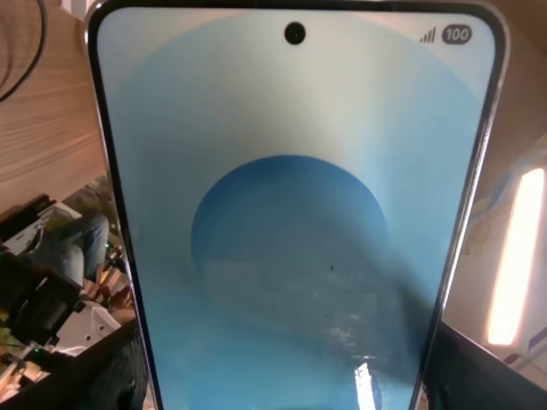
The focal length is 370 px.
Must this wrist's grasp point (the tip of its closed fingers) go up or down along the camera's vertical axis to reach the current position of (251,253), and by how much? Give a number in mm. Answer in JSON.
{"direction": "up", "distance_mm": 24}

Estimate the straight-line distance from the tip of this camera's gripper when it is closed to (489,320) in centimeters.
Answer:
326.4

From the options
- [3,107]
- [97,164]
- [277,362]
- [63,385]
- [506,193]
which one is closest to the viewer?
[63,385]

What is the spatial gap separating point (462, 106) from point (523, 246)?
3120mm

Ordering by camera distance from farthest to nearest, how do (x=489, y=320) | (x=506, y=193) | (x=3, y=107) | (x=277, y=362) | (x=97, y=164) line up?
(x=489, y=320) → (x=506, y=193) → (x=97, y=164) → (x=3, y=107) → (x=277, y=362)

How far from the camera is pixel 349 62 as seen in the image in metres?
0.062

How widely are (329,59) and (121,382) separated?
0.076m

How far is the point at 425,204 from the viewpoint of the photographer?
0.234 ft

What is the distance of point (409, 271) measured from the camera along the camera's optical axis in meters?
0.078

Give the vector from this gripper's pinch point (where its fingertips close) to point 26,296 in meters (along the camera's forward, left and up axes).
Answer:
(0.397, 0.325, -0.086)

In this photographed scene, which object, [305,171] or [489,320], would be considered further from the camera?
[489,320]

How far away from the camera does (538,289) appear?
262.8 centimetres

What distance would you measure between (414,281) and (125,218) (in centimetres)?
6.3

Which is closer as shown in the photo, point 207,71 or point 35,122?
point 207,71

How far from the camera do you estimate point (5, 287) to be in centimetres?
48.4

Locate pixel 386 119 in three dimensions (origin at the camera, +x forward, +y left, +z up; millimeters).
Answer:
(65, -20, 15)

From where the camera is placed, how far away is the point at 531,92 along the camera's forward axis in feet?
2.680

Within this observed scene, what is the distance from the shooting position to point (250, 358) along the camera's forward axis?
91 mm

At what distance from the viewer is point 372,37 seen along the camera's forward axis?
0.198 ft

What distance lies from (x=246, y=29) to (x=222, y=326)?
0.064 metres

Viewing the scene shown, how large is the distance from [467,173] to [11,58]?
0.384m

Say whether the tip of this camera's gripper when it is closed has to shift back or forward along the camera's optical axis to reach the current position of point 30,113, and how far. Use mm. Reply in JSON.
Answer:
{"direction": "forward", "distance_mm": 308}

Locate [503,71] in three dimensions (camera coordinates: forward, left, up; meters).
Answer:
(0.061, -0.039, 0.023)

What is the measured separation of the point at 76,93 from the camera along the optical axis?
468 millimetres

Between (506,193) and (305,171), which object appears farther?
(506,193)

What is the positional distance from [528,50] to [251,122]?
0.960 metres

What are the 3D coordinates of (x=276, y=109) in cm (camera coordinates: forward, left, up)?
(6.6, -0.1, 1.7)
